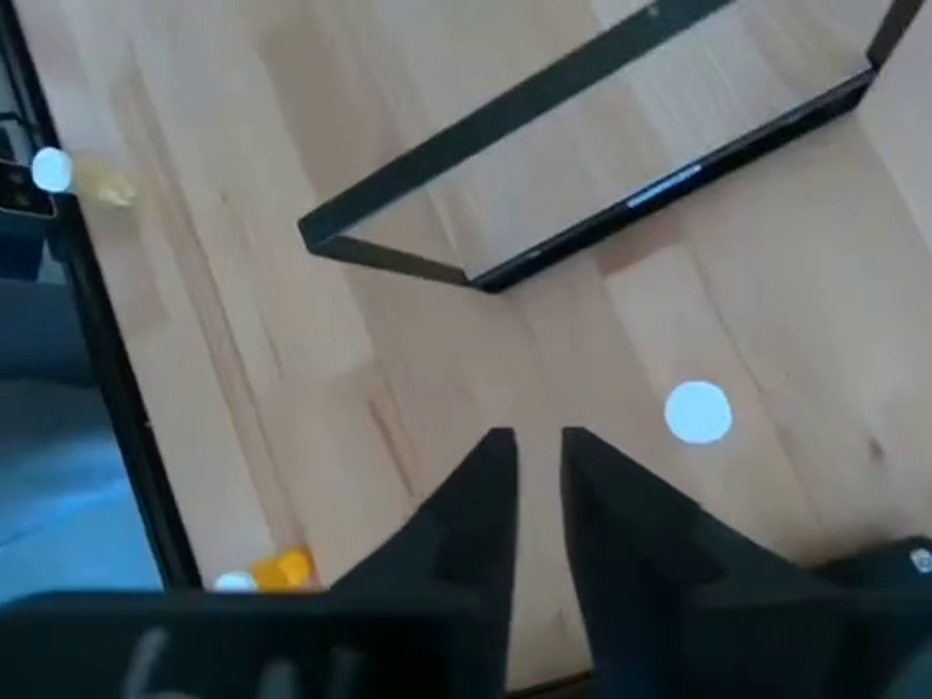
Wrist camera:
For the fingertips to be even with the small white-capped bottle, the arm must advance 19.2cm.
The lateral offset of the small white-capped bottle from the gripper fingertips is 10.1cm right.
